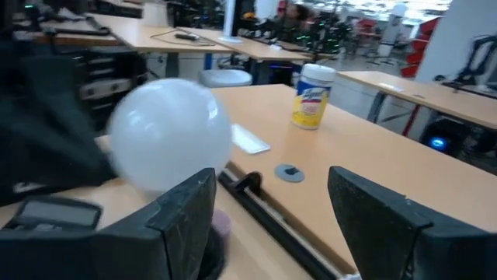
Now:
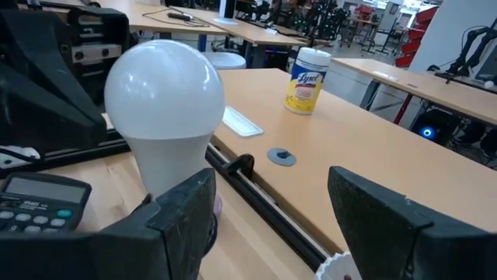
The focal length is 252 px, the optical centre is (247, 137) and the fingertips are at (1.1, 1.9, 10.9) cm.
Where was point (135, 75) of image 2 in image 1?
[141, 115]
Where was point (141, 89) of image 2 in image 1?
[147, 129]
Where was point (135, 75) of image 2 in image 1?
[141, 116]
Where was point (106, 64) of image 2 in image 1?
[115, 97]
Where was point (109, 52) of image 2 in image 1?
[119, 86]
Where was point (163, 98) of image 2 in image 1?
[168, 137]
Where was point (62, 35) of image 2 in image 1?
[75, 76]
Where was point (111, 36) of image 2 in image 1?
[121, 72]
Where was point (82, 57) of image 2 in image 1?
[93, 93]
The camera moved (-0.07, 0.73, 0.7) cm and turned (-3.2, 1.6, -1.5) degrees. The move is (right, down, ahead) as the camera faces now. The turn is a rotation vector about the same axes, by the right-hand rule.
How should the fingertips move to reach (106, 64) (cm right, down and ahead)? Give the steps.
Same point in image 1: (115, 97)
Lens distortion: small, but the parallax is too slight for a reliable depth
Depth ≈ 19.0 cm
Right of the camera = (x - centre x) · depth / focal length = (106 - 247) · 19.0 / 252 = -10.6 cm
Down from the camera = (y - centre y) · depth / focal length = (64 - 137) · 19.0 / 252 = -5.5 cm
From the fingertips = (right, down, depth) - fingertips = (-10.6, -5.5, 19.0) - (1.1, 1.9, 10.9) = (-11.7, -7.4, 8.1) cm
Between the fingers? no
